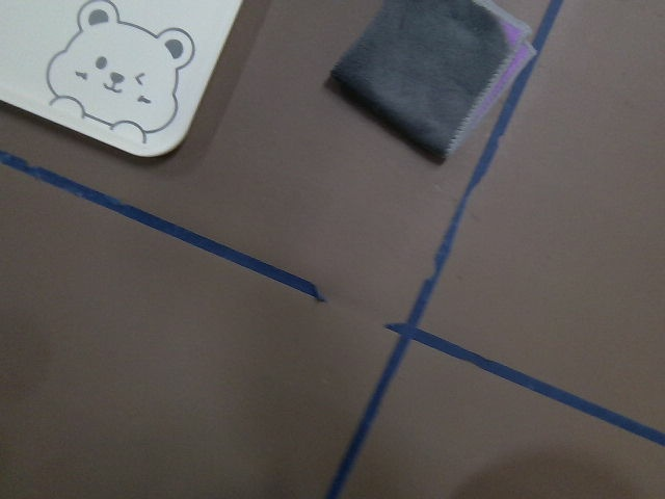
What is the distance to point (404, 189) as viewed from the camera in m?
0.41

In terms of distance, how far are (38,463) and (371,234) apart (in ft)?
1.11

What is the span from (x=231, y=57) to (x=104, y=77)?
4.20 inches

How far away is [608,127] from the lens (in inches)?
15.98

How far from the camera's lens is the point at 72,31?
0.40m

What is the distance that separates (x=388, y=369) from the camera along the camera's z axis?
0.41 meters

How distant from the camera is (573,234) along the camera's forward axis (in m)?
0.41

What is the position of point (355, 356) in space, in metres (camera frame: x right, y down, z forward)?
(0.019, 0.091, 0.405)

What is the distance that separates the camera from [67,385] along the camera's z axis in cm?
40.1

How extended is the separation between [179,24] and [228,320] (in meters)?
0.25

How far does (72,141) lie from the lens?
401mm

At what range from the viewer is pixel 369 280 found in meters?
0.41

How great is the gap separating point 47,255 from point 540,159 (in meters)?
0.42

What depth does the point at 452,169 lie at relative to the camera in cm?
40.5

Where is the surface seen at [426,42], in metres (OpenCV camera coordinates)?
(0.074, -0.165, 0.385)

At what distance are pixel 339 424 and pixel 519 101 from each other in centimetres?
31.2

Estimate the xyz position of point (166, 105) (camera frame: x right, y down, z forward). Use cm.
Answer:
(-13.9, -11.9, 40.0)

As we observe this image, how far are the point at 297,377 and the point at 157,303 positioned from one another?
0.13 metres
